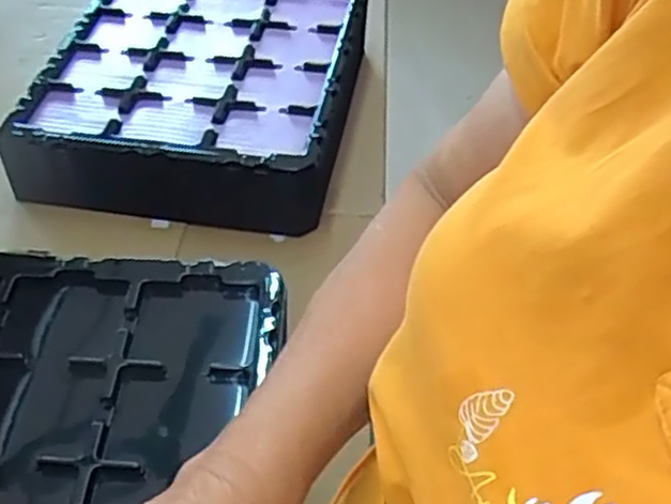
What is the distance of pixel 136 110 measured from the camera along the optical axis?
79.9 cm

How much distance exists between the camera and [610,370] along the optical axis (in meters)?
0.20

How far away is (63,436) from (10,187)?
1.325ft

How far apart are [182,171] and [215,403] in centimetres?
24.6

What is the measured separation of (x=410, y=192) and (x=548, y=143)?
0.14 meters

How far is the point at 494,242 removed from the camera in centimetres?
23.7

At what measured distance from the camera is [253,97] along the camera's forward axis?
823 millimetres

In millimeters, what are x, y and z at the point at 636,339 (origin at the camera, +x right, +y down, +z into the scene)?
(76, 23, 201)

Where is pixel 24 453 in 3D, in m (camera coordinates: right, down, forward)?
(-0.215, 0.138, 0.489)

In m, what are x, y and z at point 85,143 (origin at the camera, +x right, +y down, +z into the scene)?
(-0.258, -0.111, 0.751)

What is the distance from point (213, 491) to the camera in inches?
11.60

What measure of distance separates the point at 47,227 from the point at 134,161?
0.428 feet

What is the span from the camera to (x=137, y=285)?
589 mm

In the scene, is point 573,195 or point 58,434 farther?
point 58,434

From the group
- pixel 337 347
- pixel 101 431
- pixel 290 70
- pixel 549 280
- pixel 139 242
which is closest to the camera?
pixel 549 280

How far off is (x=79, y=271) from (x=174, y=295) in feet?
0.27

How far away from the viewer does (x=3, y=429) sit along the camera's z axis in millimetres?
499

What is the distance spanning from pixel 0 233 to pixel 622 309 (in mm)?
718

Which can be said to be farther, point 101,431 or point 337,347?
point 101,431

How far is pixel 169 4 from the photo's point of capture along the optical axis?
0.95m

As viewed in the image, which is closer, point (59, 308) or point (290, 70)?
point (59, 308)

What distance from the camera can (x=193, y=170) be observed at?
0.74 m

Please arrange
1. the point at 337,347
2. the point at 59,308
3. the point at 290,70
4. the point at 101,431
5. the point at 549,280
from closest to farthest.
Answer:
the point at 549,280, the point at 337,347, the point at 101,431, the point at 59,308, the point at 290,70
